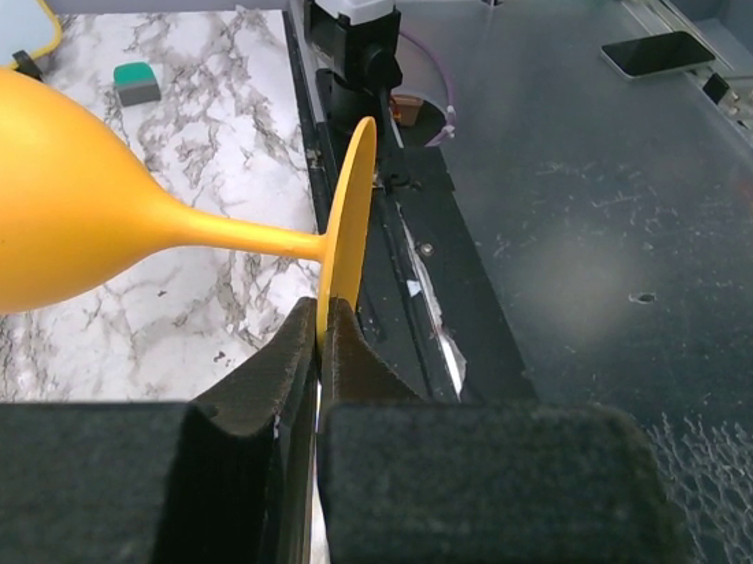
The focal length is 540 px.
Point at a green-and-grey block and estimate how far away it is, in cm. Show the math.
Position in the image: (136, 86)
Edge pixels: (115, 87), (155, 79)
Size in the image = sqrt((155 - 115)^2 + (87 - 79)^2) = 41 px
True size: about 4.2 cm
Distance from the camera = focal length * true size / size in the image = 540 * 4.2 / 41 = 55.3 cm
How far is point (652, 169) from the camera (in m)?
0.593
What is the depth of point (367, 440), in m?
0.032
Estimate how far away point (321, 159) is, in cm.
56.5
